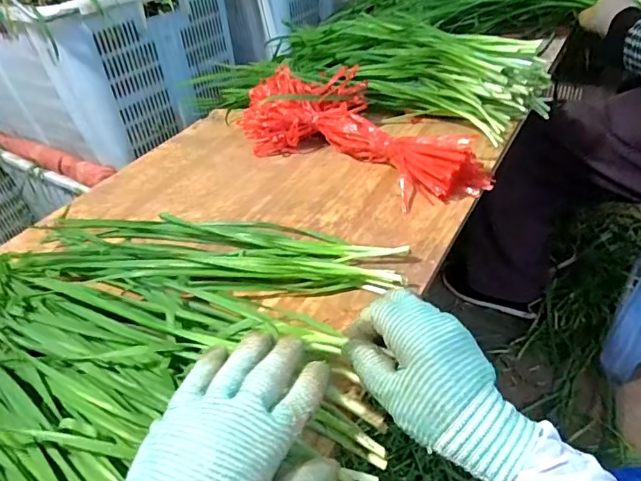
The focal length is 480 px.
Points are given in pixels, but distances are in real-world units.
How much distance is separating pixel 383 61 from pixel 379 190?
0.749 feet

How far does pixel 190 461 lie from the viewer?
0.853ft

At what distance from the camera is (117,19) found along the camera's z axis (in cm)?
89.0

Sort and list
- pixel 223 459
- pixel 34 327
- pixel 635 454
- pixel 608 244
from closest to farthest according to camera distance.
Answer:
pixel 223 459
pixel 34 327
pixel 635 454
pixel 608 244

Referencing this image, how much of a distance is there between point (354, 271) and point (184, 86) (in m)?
0.821

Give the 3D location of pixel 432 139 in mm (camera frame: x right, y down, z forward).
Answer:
(130, -117, 552)

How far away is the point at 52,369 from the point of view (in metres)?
0.378

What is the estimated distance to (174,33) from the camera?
3.325ft

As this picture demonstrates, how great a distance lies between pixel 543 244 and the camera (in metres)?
1.046

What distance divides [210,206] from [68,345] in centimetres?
23.0

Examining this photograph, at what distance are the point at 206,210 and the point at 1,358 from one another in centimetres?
24.9

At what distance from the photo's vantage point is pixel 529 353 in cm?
103.8

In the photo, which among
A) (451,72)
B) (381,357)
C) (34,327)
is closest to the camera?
(381,357)

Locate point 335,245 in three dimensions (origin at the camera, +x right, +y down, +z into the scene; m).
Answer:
(0.016, 0.005, 0.488)

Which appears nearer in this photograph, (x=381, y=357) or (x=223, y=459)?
(x=223, y=459)

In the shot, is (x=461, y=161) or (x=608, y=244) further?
(x=608, y=244)

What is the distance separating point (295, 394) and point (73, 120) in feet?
3.064

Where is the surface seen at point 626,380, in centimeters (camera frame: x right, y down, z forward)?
(63.0, 28.8, 95.2)

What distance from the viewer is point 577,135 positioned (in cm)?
77.0

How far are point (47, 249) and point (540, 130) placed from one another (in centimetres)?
90.6

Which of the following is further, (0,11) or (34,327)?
(0,11)

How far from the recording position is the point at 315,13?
4.090 ft

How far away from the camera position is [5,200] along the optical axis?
142.9 centimetres
